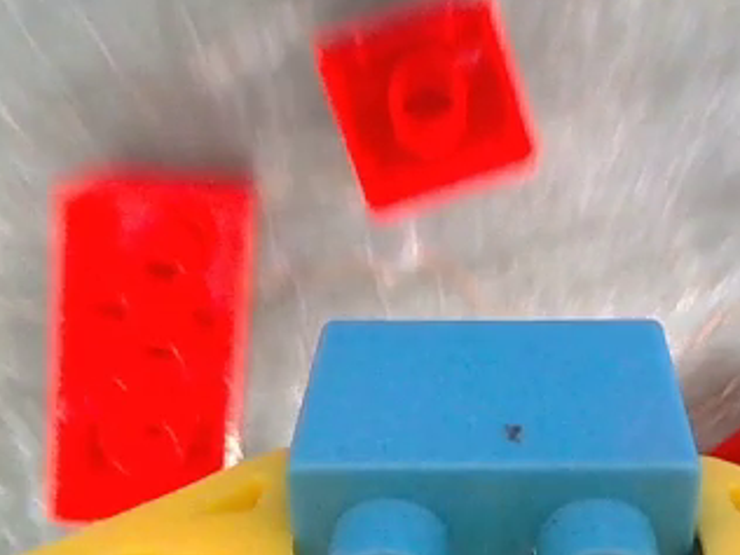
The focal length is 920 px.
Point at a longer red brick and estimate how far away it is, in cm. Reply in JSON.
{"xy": [153, 345], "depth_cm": 16.5}
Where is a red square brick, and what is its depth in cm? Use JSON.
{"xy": [427, 94], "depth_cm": 16.2}
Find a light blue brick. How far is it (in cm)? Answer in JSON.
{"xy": [492, 420], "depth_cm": 7.5}
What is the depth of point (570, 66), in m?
0.185
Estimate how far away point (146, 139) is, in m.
0.178
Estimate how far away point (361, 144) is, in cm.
16.1
